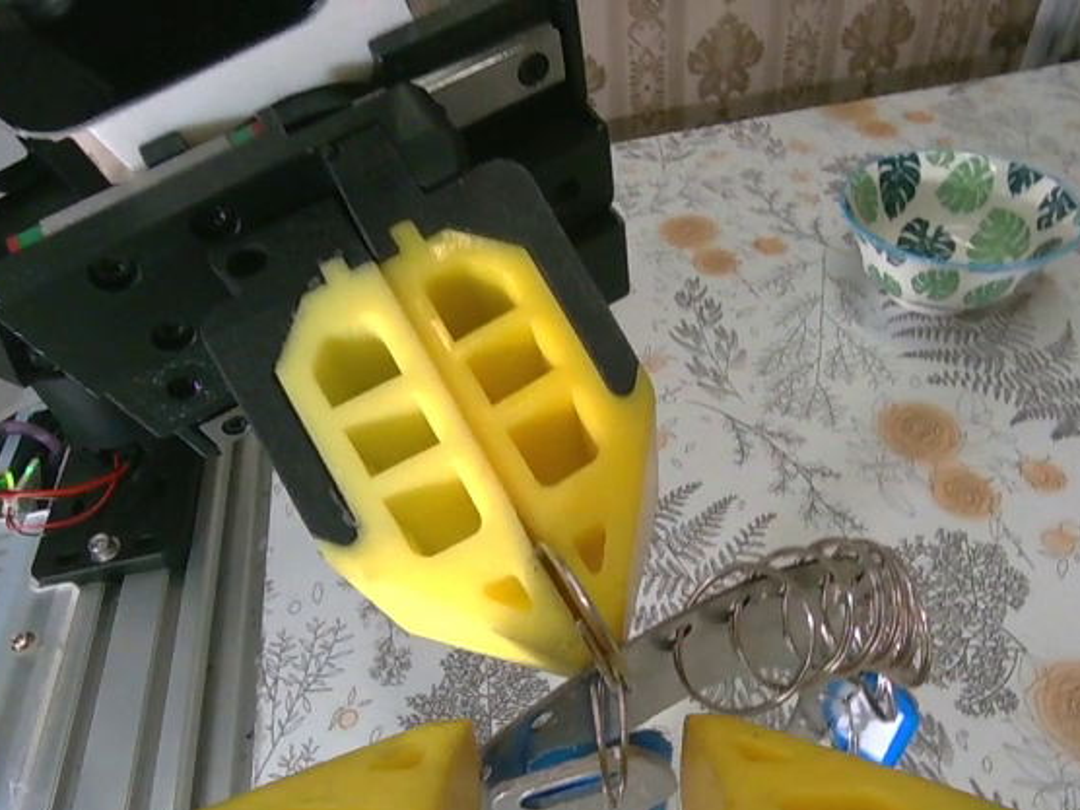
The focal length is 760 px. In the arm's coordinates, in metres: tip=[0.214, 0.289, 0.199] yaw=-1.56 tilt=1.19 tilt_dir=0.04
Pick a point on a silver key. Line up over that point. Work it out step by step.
Silver key: at (523, 805)
Going straight down, the gripper lands at: (586, 792)
Offset right in the image ≈ -0.009 m
Offset up in the image ≈ 0.001 m
Image right, in the arm's axes = (cos(yaw), sin(yaw)) = (cos(-1.56), sin(-1.56)) = (0.011, -1.000)
Image up, in the arm's axes = (-sin(yaw), cos(yaw)) = (1.000, 0.011)
Move = offset right × image right + offset up × image up = -0.009 × (0.011, -1.000) + 0.001 × (1.000, 0.011) = (0.001, 0.009) m
Goal = tip + move = (0.214, 0.289) + (0.001, 0.009) = (0.215, 0.298) m
Length of the move = √(0.001² + 0.009²) = 0.009 m
Lined up before the move (within 0.02 m)? 0.009 < 0.02, so yes
